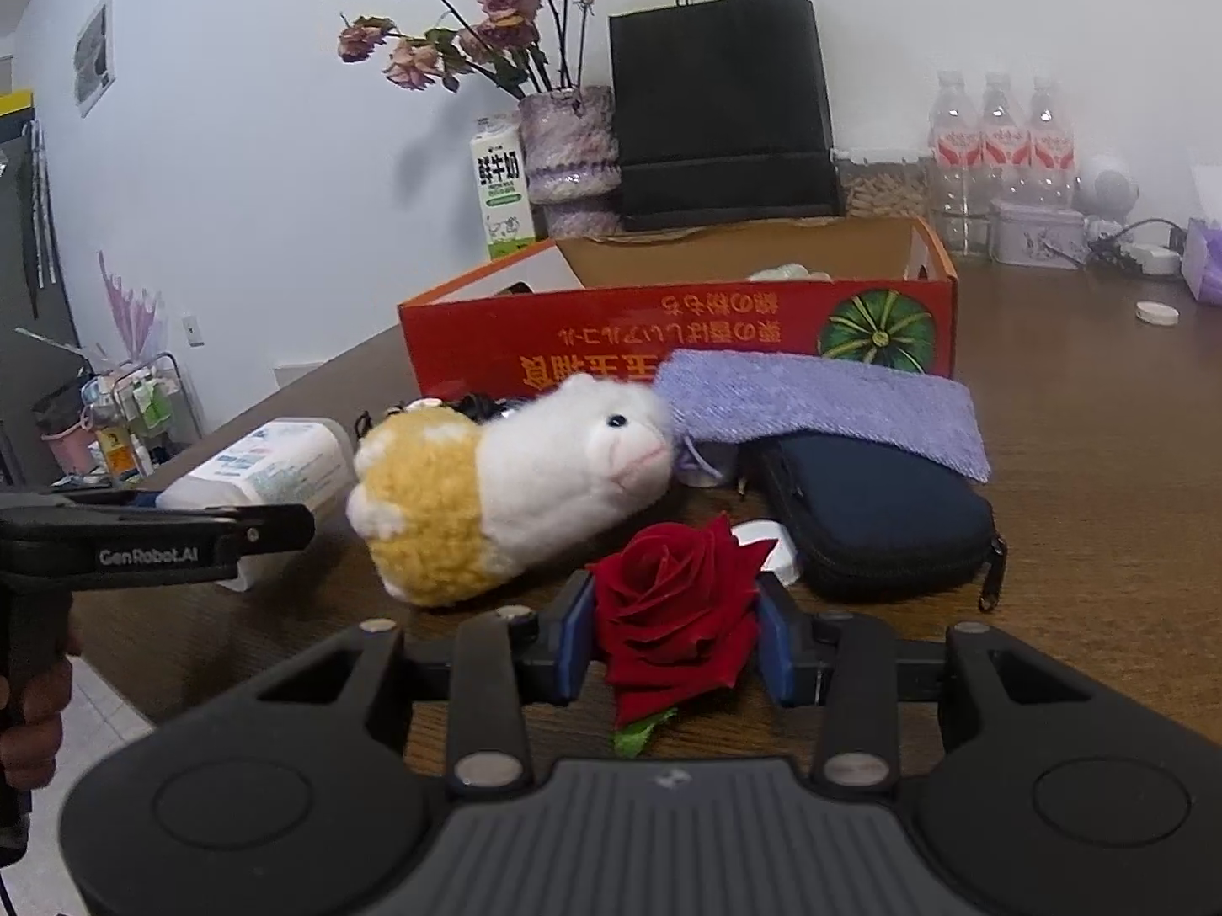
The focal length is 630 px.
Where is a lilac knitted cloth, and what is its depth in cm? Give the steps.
Location: (737, 397)
Opposite edges: (654, 384), (978, 430)
Apparent size = √((978 - 654)² + (430 - 384)²) = 327 px
True size ≈ 13.7 cm
Distance = focal length · true size / apparent size = 630 · 13.7 / 327 = 26.4 cm
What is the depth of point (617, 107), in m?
0.687
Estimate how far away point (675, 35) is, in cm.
62.8
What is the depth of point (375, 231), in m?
1.007
